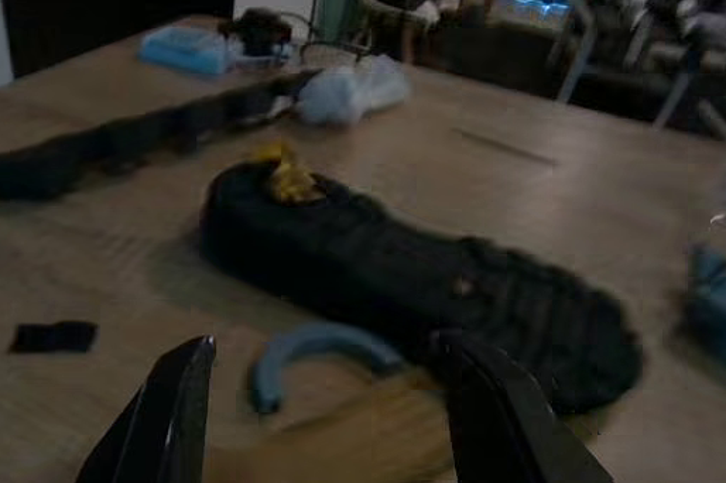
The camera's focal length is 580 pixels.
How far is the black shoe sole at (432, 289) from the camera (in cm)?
24.0
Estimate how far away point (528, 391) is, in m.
0.080
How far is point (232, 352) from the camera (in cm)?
22.8
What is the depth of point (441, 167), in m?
0.402
